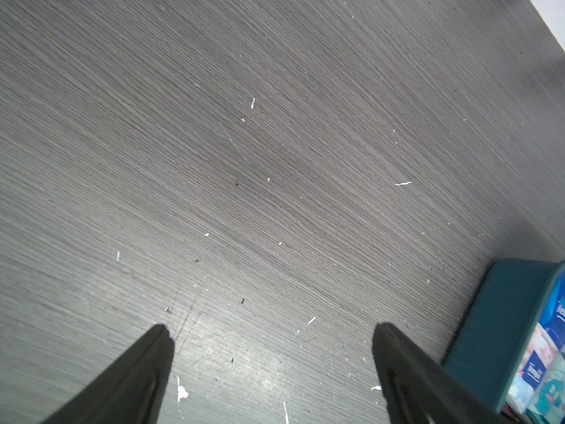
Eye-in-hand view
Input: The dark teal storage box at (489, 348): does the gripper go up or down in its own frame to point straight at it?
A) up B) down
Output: B)
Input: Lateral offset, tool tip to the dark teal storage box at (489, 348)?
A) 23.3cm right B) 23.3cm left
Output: A)
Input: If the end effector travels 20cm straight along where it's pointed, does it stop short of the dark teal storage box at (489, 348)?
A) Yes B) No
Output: B)
